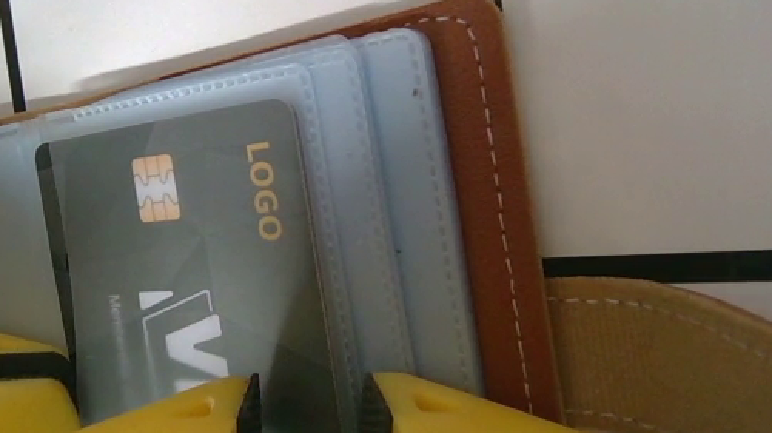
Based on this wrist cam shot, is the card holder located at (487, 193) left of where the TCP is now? no
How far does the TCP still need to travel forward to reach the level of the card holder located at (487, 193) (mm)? ~6 mm
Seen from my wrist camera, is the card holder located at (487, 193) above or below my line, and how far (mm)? 34 mm up
